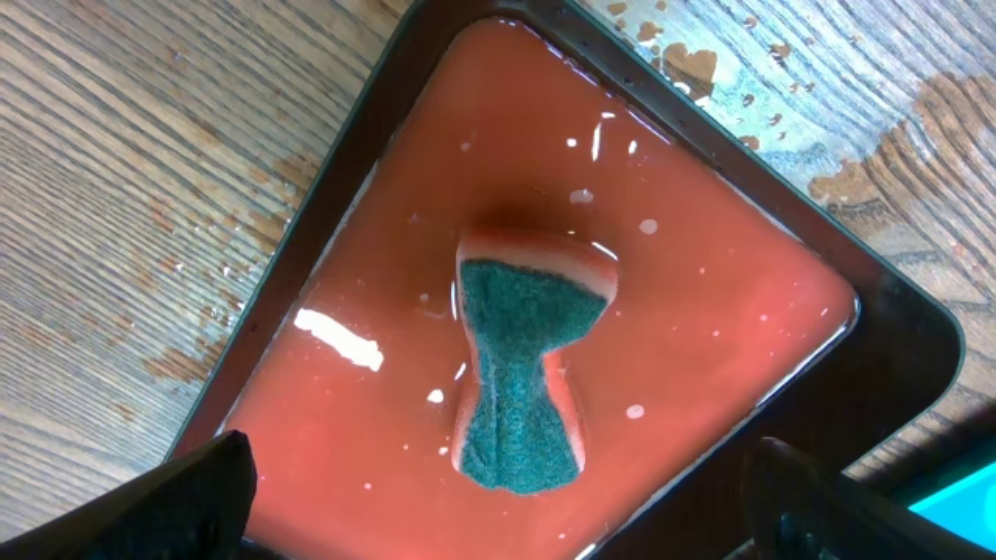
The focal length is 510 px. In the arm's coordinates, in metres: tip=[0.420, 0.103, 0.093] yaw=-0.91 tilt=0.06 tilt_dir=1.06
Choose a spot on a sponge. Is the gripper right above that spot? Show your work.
Sponge: pixel (537, 280)
Where the gripper would land: (502, 306)
Gap right in the image ≈ 0.011 m
Gap up in the image ≈ 0.009 m
Image right, in the arm's axes = (cos(yaw), sin(yaw)) = (cos(-0.91), sin(-0.91)) = (0.614, -0.790)
Image up, in the arm's axes = (-sin(yaw), cos(yaw)) = (0.790, 0.614)
Move = gap right · image right + gap up · image up = 0.011 · (0.614, -0.790) + 0.009 · (0.790, 0.614) = (0.014, -0.003) m
Goal = tip + move = (0.420, 0.103) + (0.014, -0.003) = (0.434, 0.100) m
Length of the move = √(0.014² + (-0.003)²) = 0.014 m
Lined up (within 0.02 m)? 0.014 < 0.02, so yes
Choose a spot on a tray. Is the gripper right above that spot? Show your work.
Tray: pixel (880, 378)
Where the gripper would land: (502, 306)
Gap right in the image ≈ 0.126 m
Gap up in the image ≈ -0.025 m
Image right, in the arm's axes = (cos(yaw), sin(yaw)) = (cos(-0.91), sin(-0.91)) = (0.614, -0.790)
Image up, in the arm's axes = (-sin(yaw), cos(yaw)) = (0.790, 0.614)
Move = gap right · image right + gap up · image up = 0.126 · (0.614, -0.790) + (-0.025) · (0.790, 0.614) = (0.058, -0.115) m
Goal = tip + move = (0.420, 0.103) + (0.058, -0.115) = (0.478, -0.012) m
Length of the move = √(0.058² + (-0.115)²) = 0.129 m
Lined up (within 0.02 m)? 0.129 ≥ 0.02, so no
